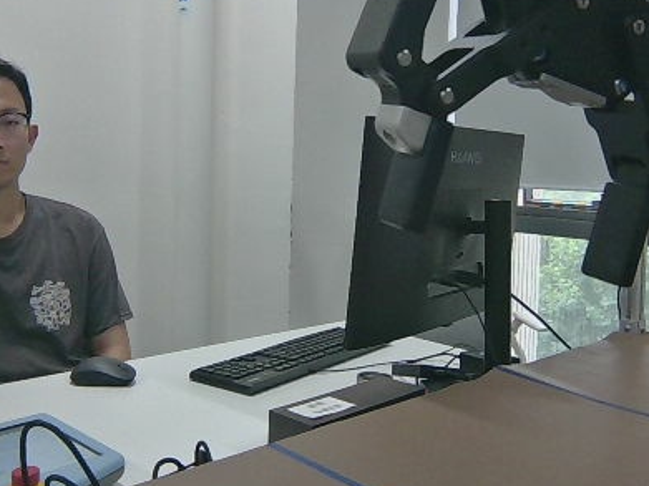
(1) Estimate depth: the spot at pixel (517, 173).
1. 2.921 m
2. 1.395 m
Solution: 2. 1.395 m
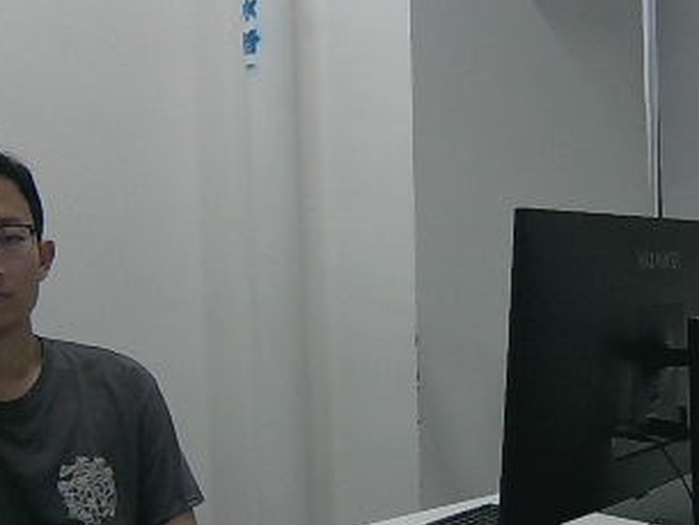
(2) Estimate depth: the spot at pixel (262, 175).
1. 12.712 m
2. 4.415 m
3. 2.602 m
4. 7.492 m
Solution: 3. 2.602 m
